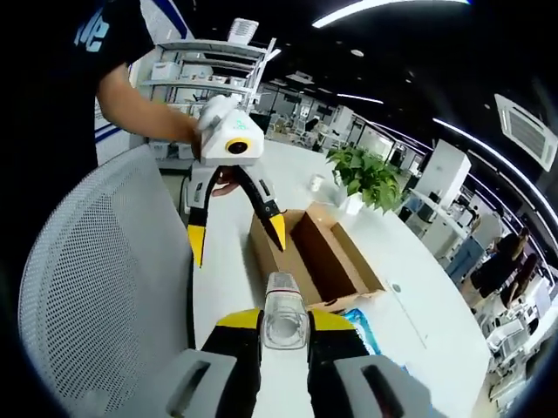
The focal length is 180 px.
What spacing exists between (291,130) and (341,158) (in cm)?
520.3

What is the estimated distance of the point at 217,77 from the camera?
7.679 ft

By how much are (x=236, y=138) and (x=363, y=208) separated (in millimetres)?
945

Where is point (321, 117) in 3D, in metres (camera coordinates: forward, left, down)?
(5.671, -1.277, -3.816)

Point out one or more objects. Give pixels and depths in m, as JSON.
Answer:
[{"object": "box", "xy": [314, 259], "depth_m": 0.474}]

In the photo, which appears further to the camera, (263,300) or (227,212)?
(227,212)

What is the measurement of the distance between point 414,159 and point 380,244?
18.889 feet

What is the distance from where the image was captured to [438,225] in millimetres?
2302

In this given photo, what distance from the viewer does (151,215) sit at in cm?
25.2

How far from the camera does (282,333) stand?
89 mm

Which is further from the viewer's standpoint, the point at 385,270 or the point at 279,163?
the point at 279,163

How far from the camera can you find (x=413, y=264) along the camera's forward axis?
68.3 centimetres

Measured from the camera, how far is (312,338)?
80mm

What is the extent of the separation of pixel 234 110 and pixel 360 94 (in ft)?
19.408

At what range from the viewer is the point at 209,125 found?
171 mm

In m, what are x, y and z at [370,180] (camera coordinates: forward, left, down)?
(0.698, -0.358, -0.182)

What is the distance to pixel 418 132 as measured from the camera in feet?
13.537

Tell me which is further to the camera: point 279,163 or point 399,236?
point 279,163
